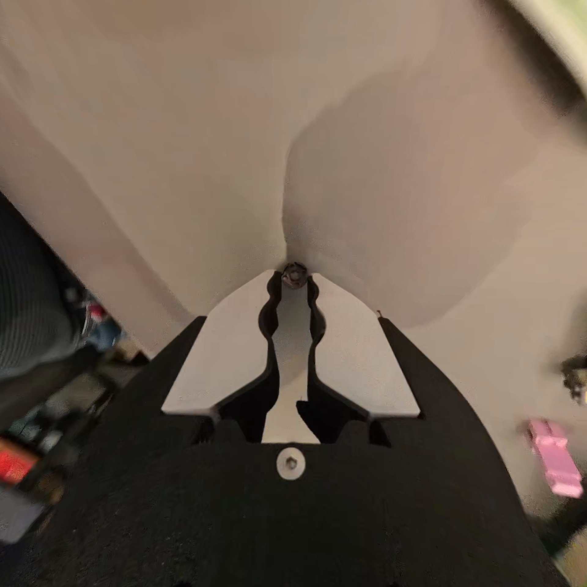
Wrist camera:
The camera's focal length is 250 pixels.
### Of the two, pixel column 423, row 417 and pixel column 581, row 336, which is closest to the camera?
From the camera's viewpoint, the closer of pixel column 423, row 417 and pixel column 581, row 336 is pixel column 423, row 417.

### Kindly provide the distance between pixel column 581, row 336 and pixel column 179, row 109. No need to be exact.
The estimated distance from pixel column 179, row 109 to pixel column 581, row 336 is 25 cm.

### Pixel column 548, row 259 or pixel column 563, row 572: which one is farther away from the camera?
Comparing pixel column 563, row 572 and pixel column 548, row 259, the more distant object is pixel column 563, row 572.

